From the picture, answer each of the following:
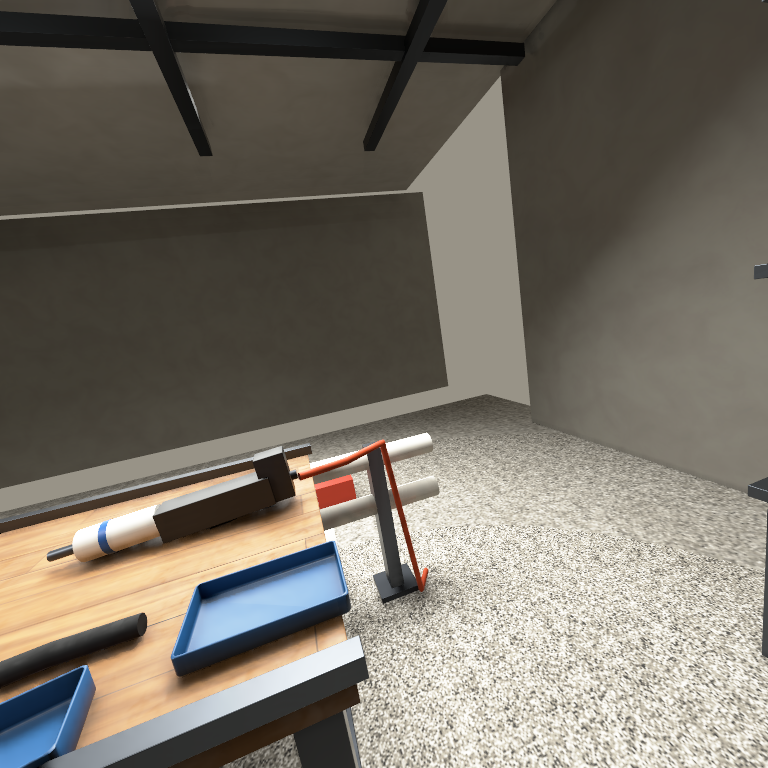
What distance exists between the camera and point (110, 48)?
6.911 feet

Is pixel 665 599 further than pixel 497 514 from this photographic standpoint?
No

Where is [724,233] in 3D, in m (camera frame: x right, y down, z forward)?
(1.900, -0.840, 1.895)

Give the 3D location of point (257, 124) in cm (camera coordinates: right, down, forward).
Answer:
(-126.4, -259.3, 339.3)

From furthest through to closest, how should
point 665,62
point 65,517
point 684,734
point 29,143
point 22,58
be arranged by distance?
1. point 29,143
2. point 22,58
3. point 665,62
4. point 65,517
5. point 684,734

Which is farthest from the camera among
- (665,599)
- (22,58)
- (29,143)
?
(29,143)

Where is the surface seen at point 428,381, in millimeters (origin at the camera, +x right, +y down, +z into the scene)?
(817, -46, 6234)

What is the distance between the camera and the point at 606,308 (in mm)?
2665

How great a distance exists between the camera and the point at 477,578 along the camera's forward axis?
174.3 centimetres

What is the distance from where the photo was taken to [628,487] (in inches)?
90.56

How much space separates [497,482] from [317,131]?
3.989 metres

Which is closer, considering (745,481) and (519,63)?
(745,481)

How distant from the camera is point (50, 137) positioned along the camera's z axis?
3.088 meters

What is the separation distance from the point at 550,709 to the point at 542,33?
4.246 m

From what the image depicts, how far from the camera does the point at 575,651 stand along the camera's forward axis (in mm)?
1312

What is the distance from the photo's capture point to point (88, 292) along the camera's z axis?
463.5 centimetres

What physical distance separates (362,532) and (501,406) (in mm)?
2940

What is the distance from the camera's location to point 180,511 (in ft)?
3.176

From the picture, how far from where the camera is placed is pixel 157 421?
5067mm

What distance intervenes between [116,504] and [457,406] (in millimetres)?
4174

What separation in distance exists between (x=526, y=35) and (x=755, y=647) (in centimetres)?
417.1

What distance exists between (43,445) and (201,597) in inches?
232.45
